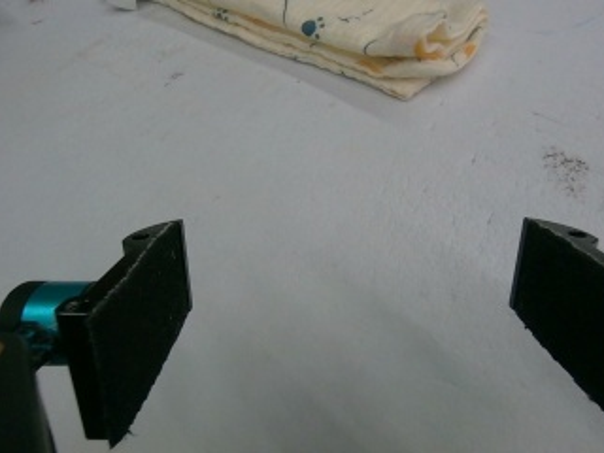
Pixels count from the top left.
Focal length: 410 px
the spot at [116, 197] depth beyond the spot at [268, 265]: 39 millimetres.
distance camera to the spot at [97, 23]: 329 millimetres.
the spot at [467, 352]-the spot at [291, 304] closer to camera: The spot at [467, 352].
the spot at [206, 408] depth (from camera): 135 millimetres.
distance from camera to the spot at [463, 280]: 146 millimetres.
